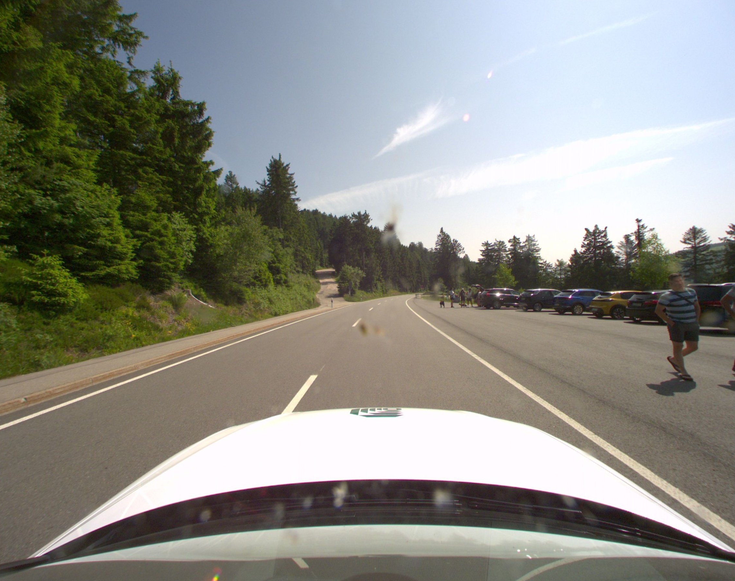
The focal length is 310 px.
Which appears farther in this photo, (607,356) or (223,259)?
(223,259)

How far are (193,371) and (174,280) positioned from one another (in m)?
10.2

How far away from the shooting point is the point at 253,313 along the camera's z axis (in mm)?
20452

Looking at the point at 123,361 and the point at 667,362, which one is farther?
the point at 123,361

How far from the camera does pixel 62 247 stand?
1136 centimetres

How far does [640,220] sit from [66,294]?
93.2 m

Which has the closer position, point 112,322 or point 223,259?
point 112,322

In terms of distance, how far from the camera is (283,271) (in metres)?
32.4

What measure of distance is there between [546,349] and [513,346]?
0.85 m

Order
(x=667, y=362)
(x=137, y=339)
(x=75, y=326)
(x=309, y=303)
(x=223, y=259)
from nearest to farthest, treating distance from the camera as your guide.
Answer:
(x=667, y=362) < (x=75, y=326) < (x=137, y=339) < (x=223, y=259) < (x=309, y=303)

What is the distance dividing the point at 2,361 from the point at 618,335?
1553cm

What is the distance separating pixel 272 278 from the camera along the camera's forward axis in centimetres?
2824

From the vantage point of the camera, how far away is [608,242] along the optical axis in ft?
258

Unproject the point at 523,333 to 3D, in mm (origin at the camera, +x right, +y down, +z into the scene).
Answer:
(5240, 1423, 10499)

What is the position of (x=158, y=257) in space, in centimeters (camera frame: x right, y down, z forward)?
(-941, -146, 1431)

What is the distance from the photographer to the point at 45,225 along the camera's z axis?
1042cm

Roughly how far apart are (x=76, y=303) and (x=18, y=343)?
2006mm

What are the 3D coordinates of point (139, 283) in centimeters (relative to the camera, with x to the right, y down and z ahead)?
(-978, -29, 1367)

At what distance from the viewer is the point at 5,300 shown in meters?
8.09

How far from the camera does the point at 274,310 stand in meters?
22.7

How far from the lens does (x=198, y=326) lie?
13555mm

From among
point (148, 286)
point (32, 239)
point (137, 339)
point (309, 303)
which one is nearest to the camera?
point (137, 339)

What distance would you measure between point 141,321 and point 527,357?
40.0 ft
